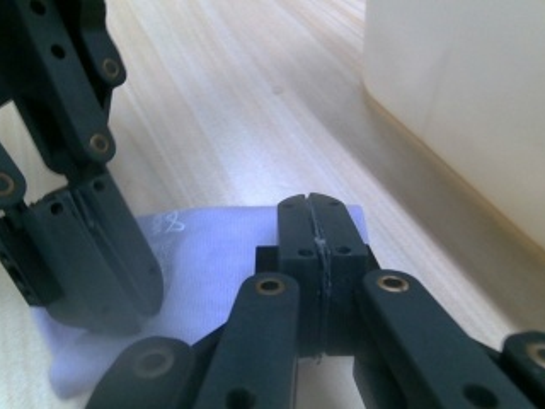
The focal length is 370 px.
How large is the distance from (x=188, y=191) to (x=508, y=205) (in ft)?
0.389

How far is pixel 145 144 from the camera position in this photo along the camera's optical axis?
17.1 cm

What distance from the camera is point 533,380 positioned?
50 mm

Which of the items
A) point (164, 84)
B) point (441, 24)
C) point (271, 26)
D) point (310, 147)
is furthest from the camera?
point (271, 26)

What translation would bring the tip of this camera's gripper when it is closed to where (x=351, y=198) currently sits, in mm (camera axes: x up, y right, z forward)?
(9, 21, 32)

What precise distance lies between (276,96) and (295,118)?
0.062 ft

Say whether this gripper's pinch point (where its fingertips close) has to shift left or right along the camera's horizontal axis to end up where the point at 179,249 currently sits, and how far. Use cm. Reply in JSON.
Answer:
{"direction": "left", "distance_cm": 3.4}

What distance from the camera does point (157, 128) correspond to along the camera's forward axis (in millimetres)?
176

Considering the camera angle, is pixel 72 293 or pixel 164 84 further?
pixel 164 84

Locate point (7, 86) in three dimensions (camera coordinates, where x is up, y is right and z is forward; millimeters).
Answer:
(31, -69, 97)

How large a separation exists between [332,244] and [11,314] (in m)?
0.120

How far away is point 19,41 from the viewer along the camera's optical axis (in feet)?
0.287

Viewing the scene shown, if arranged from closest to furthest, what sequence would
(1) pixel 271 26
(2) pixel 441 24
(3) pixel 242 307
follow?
(3) pixel 242 307 → (2) pixel 441 24 → (1) pixel 271 26

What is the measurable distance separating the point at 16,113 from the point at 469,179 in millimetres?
214

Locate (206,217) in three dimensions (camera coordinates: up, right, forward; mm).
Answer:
(-4, -19, 105)

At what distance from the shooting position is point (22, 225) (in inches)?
3.23

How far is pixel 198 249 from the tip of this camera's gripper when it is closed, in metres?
0.033

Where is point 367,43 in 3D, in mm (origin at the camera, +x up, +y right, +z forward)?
(67, 39, 154)

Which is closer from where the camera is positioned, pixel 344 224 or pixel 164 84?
pixel 344 224

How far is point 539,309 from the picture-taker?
0.114 meters

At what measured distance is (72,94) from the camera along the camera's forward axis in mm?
91

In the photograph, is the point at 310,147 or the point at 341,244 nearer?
the point at 341,244

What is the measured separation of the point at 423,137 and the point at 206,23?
0.152 m

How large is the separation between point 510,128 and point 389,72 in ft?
0.182

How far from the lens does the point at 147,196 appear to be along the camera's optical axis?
0.153m

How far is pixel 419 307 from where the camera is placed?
2.39 inches

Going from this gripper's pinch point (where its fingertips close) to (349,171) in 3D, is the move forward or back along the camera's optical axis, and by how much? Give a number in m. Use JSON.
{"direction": "forward", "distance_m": 0.039}
